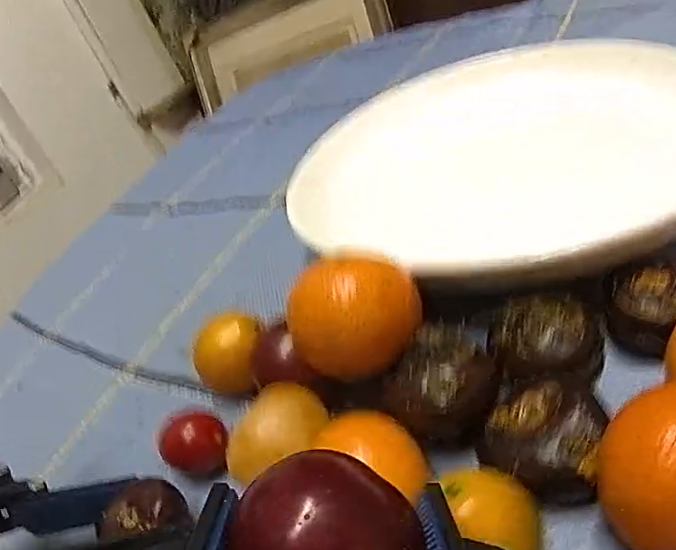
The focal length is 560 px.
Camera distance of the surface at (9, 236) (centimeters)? It's roughly 125 centimeters from the lens.
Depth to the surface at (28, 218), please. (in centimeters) About 128 centimeters from the camera.
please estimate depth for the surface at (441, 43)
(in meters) 0.58 meters or so.
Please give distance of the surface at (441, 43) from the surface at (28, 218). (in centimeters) They're about 115 centimeters apart.
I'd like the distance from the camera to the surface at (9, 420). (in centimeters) 34 centimeters or so.
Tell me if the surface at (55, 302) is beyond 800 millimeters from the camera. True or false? False.
